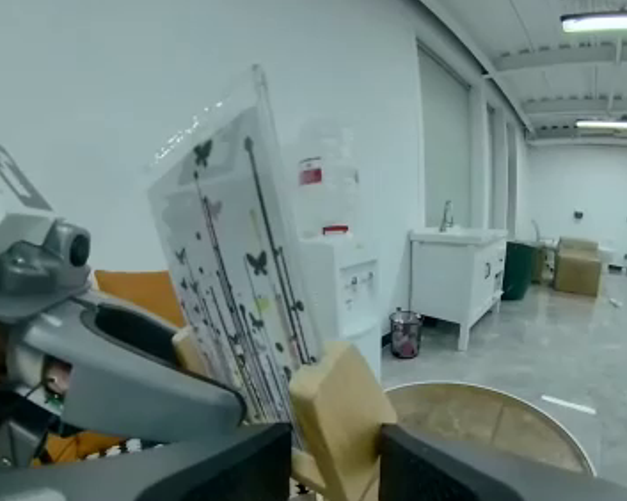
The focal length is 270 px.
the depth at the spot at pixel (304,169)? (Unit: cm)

106.8 cm

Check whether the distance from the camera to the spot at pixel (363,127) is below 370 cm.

yes

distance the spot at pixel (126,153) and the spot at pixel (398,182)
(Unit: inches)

59.6 in

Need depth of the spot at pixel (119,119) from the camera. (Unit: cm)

77.4 cm

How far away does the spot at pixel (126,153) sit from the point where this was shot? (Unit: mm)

798 mm

